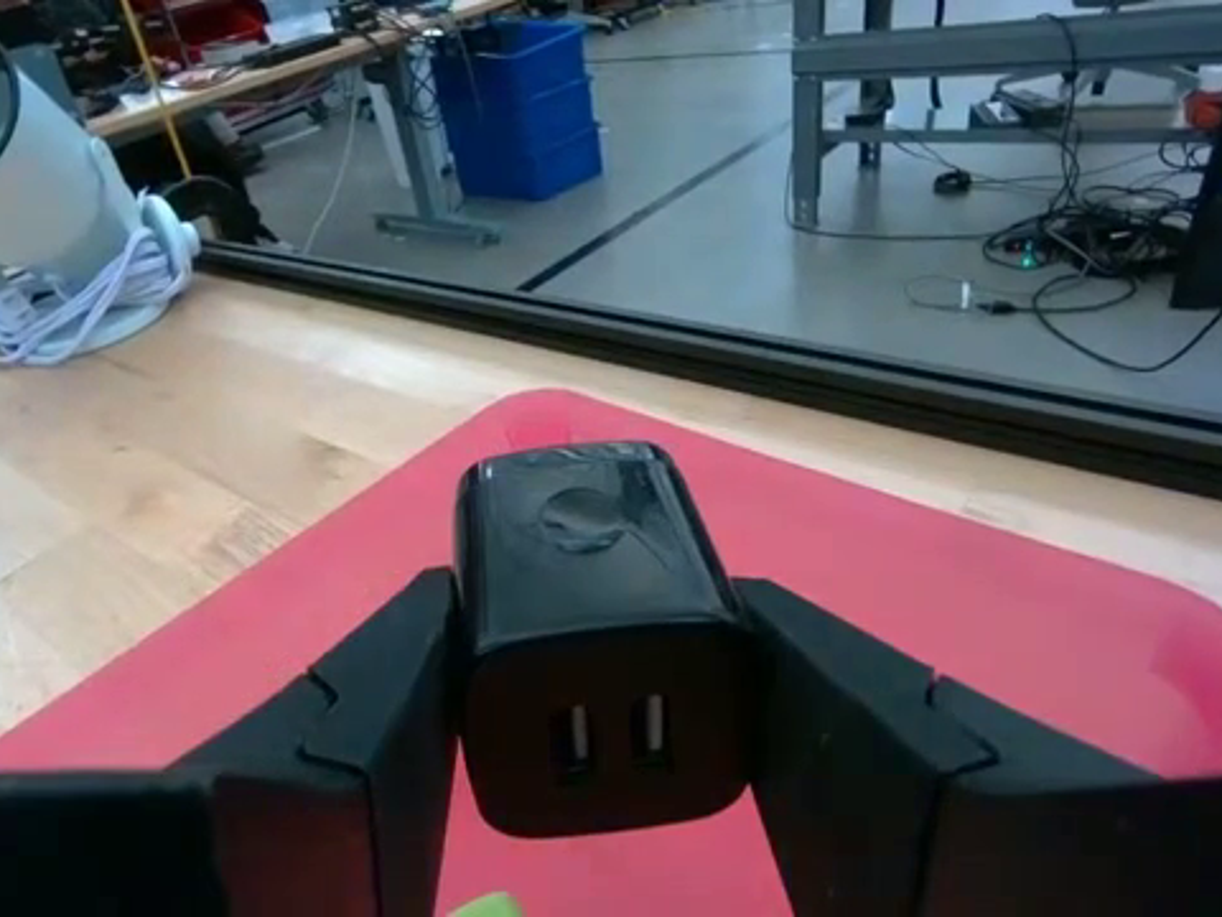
the black plug block seen at column 604, row 699 long side	4.8cm
width of the black plug block seen at column 604, row 699	2.9cm
the black plug block seen at column 604, row 699 range from camera	8.6cm
